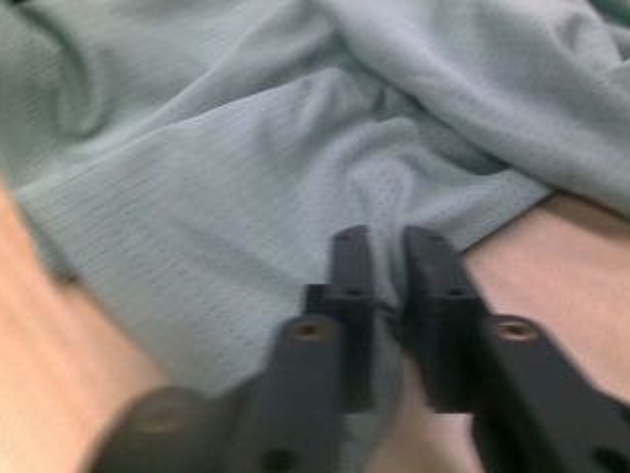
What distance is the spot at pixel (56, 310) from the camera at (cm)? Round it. ~10 cm
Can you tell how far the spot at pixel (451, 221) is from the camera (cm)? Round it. ~10 cm
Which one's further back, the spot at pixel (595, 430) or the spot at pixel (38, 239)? The spot at pixel (38, 239)
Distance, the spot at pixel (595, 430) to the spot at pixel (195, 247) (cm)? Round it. ~8 cm
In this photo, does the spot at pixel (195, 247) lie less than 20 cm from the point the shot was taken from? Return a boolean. True
